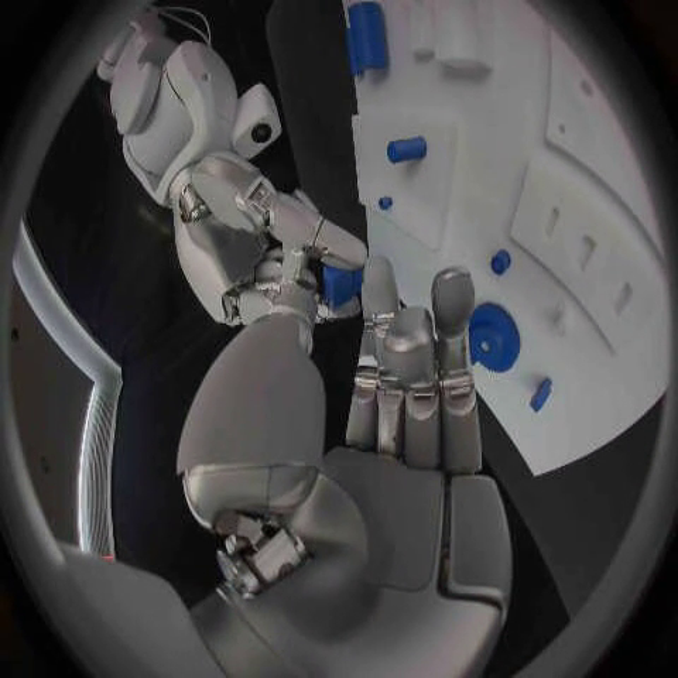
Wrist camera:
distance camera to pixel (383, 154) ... 7.1 inches.
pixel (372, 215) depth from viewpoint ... 11.2 inches.
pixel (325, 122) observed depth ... 10.6 inches.
